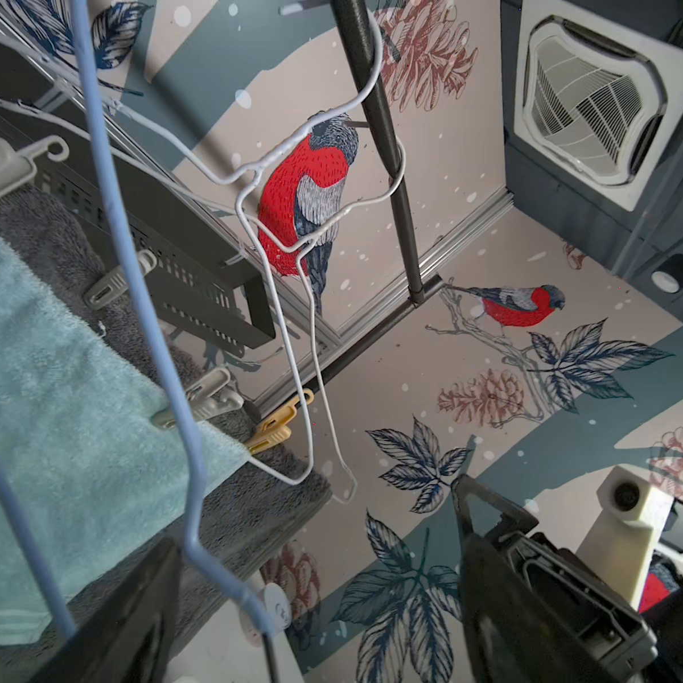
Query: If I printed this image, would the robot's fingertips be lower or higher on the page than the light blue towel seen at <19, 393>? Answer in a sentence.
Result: In the image, the robot's fingertips appear lower than the light blue towel seen at <19, 393>.
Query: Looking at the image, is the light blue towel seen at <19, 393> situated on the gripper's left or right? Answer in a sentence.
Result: The light blue towel seen at <19, 393> lies to the gripper's left.
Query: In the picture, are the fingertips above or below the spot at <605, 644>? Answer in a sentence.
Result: The fingertips appear above the spot at <605, 644> in the picture.
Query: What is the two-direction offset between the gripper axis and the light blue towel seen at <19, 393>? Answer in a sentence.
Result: Aligning the claw with the light blue towel seen at <19, 393> in the end effector's frame takes 6.7 inches to the left and 1.5 inches down.
